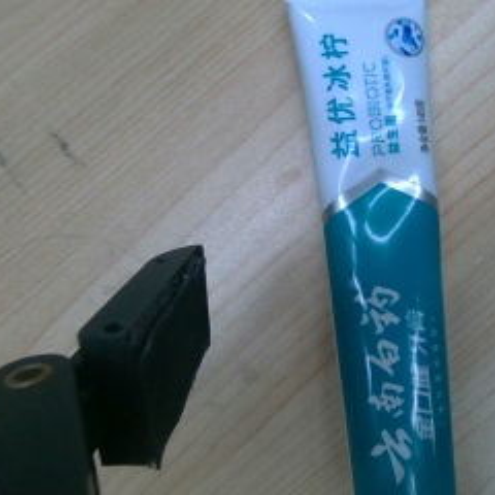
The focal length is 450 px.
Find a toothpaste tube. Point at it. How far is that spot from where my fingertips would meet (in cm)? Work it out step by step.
Where the fingertips would meet: at (354, 273), depth ≈ 11.2 cm
Toothpaste tube: at (359, 38), depth ≈ 13.3 cm
Forward = object depth − fingertip depth = 13.3 − 11.2 = 2.1 cm
Right of the fingertips ≈ 0.4 cm
Down from the fingertips ≈ -6.9 cm
Total distance = √(forward² + right² + down²) = √(2.1² + 0.4² + (-6.9)²) = 7.2 cm
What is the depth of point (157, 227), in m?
0.152
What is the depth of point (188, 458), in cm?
15.3
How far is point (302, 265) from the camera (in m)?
0.149
